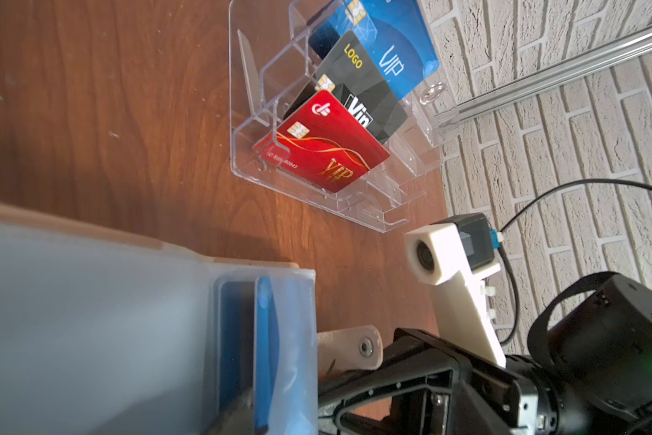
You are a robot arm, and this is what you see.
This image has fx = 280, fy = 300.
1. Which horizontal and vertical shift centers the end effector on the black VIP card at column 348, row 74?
left by 0.5 cm, then up by 9.1 cm
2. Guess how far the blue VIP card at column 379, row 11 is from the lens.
16.0 cm
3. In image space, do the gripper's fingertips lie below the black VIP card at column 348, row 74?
yes
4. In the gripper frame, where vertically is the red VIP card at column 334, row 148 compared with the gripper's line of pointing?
up by 5.1 cm
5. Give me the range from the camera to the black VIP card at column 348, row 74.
16.0 cm
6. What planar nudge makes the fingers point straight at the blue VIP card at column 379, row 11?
right by 1.3 cm, then up by 12.1 cm
